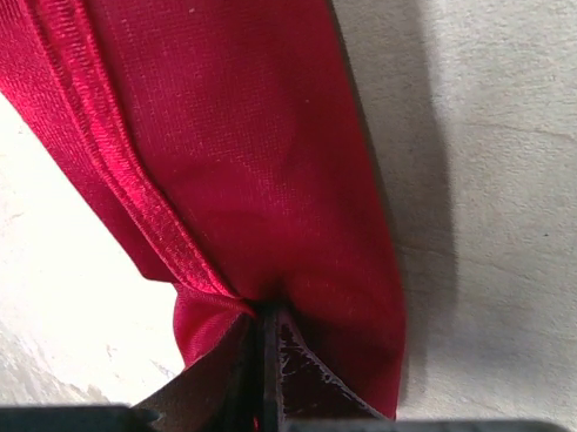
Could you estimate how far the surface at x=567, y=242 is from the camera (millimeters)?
Around 103 millimeters
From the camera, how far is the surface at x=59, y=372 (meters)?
Around 0.287 meters
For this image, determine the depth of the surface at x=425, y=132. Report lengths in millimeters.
Around 108 millimeters
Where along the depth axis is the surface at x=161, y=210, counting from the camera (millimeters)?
Around 136 millimeters
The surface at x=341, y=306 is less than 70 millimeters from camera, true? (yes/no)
No
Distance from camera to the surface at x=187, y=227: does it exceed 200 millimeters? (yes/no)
No
